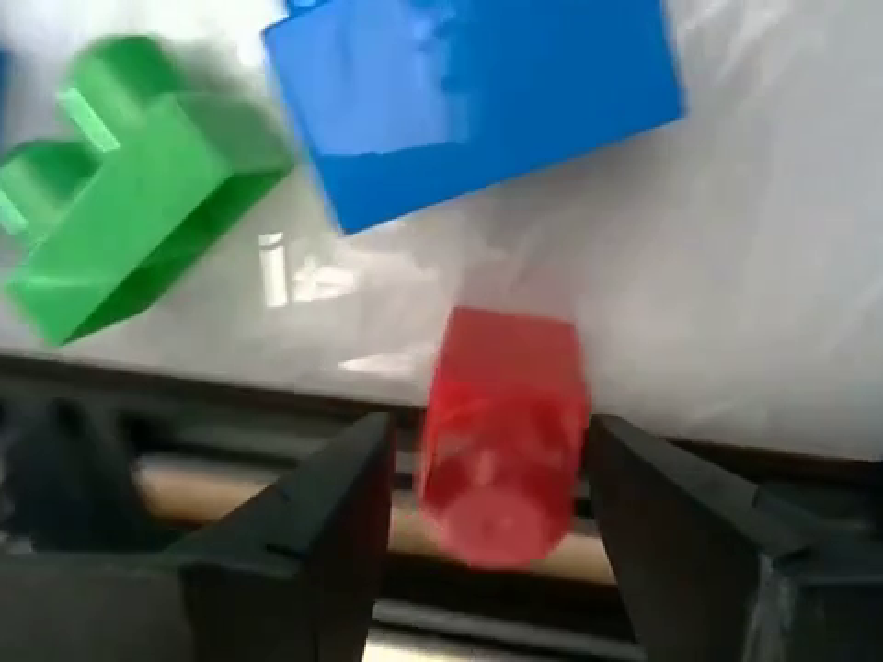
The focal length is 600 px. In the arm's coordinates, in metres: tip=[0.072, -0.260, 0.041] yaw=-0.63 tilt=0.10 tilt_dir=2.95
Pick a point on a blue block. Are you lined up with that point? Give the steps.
Blue block: at (477, 92)
Where the gripper would land: (474, 344)
Gap right in the picture ≈ -0.001 m
Gap up in the picture ≈ 0.059 m
Picture right, in the arm's axes = (cos(yaw), sin(yaw)) = (cos(-0.63), sin(-0.63)) = (0.808, -0.589)
Picture up, in the arm's axes = (-sin(yaw), cos(yaw)) = (0.589, 0.808)
Move = gap right × picture right + gap up × picture up = -0.001 × (0.808, -0.589) + 0.059 × (0.589, 0.808) = (0.034, 0.048) m
Goal = tip + move = (0.072, -0.260) + (0.034, 0.048) = (0.106, -0.212) m
Distance to move = √(0.034² + 0.048²) = 0.059 m
Lined up (within 0.02 m)? 0.059 ≥ 0.02, so no
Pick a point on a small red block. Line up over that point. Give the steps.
Small red block: at (503, 427)
Where the gripper would land: (474, 344)
Gap right in the picture ≈ 0.005 m
Gap up in the picture ≈ 0.009 m (measured in the arm's xy plane; from this camera angle, the point appears below the landing spot)
Picture right, in the arm's axes = (cos(yaw), sin(yaw)) = (cos(-0.63), sin(-0.63)) = (0.808, -0.589)
Picture up, in the arm's axes = (-sin(yaw), cos(yaw)) = (0.589, 0.808)
Move = gap right × picture right + gap up × picture up = 0.005 × (0.808, -0.589) + 0.009 × (0.589, 0.808) = (0.009, 0.004) m
Goal = tip + move = (0.072, -0.260) + (0.009, 0.004) = (0.081, -0.256) m
Distance to move = √(0.009² + 0.004²) = 0.010 m
Lined up before moving (within 0.02 m)? 0.010 < 0.02, so yes
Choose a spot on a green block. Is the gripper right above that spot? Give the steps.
Green block: at (127, 192)
Where the gripper would land: (474, 344)
Gap right in the picture ≈ -0.068 m
Gap up in the picture ≈ 0.042 m
Picture right, in the arm's axes = (cos(yaw), sin(yaw)) = (cos(-0.63), sin(-0.63)) = (0.808, -0.589)
Picture up, in the arm's axes = (-sin(yaw), cos(yaw)) = (0.589, 0.808)
Move = gap right × picture right + gap up × picture up = -0.068 × (0.808, -0.589) + 0.042 × (0.589, 0.808) = (-0.030, 0.074) m
Goal = tip + move = (0.072, -0.260) + (-0.030, 0.074) = (0.042, -0.186) m
Distance to move = √((-0.030)² + 0.074²) = 0.080 m
Lined up (within 0.02 m)? 0.080 ≥ 0.02, so no
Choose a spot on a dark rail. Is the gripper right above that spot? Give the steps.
Dark rail: at (102, 394)
Where the gripper would land: (474, 344)
Gap right in the picture ≈ -0.096 m
Gap up in the picture ≈ -0.013 m
Picture right, in the arm's axes = (cos(yaw), sin(yaw)) = (cos(-0.63), sin(-0.63)) = (0.808, -0.589)
Picture up, in the arm's axes = (-sin(yaw), cos(yaw)) = (0.589, 0.808)
Move = gap right × picture right + gap up × picture up = -0.096 × (0.808, -0.589) + (-0.013) × (0.589, 0.808) = (-0.085, 0.046) m
Goal = tip + move = (0.072, -0.260) + (-0.085, 0.046) = (-0.013, -0.214) m
Distance to move = √((-0.085)² + 0.046²) = 0.097 m
Lined up (within 0.02 m)? 0.097 ≥ 0.02, so no
